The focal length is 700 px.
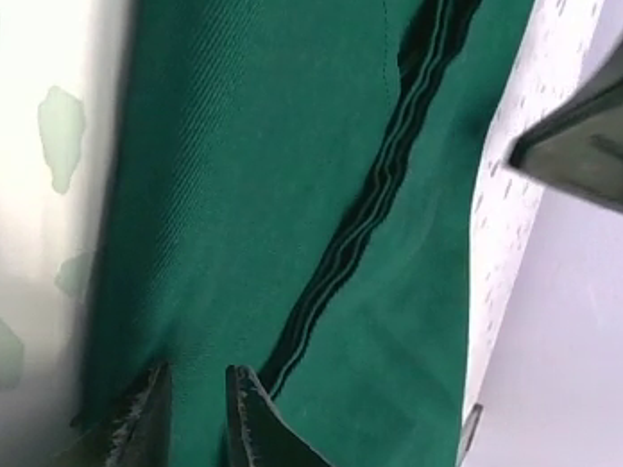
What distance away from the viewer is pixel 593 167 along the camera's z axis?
0.309 metres

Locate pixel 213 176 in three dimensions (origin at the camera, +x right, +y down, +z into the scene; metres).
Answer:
(-0.019, -0.011, 0.132)

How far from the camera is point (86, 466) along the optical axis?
0.087 m

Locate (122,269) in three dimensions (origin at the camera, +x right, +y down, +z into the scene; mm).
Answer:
(-34, 6, 123)

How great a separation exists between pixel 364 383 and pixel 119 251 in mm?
154

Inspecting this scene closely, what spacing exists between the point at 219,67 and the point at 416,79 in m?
0.099

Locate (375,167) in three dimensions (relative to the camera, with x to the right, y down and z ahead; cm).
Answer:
(1.8, -1.9, 20.6)

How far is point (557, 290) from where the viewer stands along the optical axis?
34.54 inches

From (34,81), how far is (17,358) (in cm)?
4.5

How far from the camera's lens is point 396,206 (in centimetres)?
21.9

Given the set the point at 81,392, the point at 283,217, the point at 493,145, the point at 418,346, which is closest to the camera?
the point at 81,392

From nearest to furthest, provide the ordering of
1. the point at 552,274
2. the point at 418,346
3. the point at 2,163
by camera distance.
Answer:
the point at 2,163 → the point at 418,346 → the point at 552,274

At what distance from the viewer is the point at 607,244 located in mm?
840

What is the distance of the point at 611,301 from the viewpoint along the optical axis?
0.856 meters

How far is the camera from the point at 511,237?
67.2 centimetres

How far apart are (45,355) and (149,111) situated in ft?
0.148

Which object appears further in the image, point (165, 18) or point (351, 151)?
point (351, 151)

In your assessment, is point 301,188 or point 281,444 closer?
point 281,444

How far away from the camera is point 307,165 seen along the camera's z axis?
0.169 metres

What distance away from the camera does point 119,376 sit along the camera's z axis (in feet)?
0.420

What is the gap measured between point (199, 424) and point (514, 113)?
36.9 cm

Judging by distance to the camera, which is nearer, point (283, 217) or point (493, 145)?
point (283, 217)

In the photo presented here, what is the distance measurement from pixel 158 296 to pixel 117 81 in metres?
0.039
